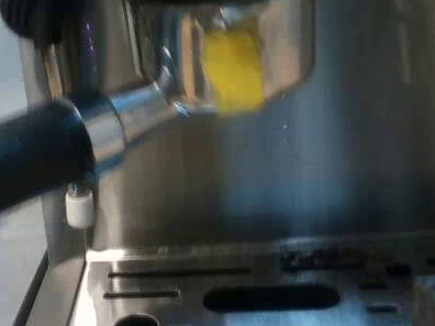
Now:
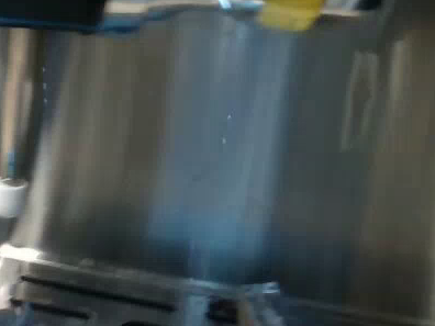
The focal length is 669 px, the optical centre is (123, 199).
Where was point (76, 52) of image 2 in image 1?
[106, 70]
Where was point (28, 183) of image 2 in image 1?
[93, 193]
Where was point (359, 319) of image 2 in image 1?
[425, 239]
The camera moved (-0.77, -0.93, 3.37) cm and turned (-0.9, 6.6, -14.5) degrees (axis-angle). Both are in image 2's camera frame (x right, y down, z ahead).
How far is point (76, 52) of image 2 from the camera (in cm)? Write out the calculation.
Same point in image 1: (106, 70)
Lens distortion: small
Corrected for the turn = (106, 70) rotated by (0.9, -6.6, 14.5) degrees = (64, 48)
Parallax in x = 64 − 76 = -12 px
Pixels from centre = 64 − 123 = -59 px
Depth = (focal length × move right − pixels from centre × move ahead) / parallax = (669 × (-0.77) − (-59) × 3.37) / (-12) = (-515.13 − (-198.83)) / (-12) = -316.3 / (-12) = 26.4 cm
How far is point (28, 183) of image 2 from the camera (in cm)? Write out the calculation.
Same point in image 1: (93, 193)
Lens distortion: small
Corrected for the turn = (93, 193) rotated by (0.9, -6.6, 14.5) degrees = (20, 165)
Parallax in y = 165 − 183 = -18 px
Pixels from centre = 165 − 199 = -34 px
Depth = (focal length × move down − pixels from centre × move ahead) / parallax = (669 × (-0.93) − (-34) × 3.37) / (-18) = (-622.17 − (-114.58)) / (-18) = -507.59 / (-18) = 28.2 cm
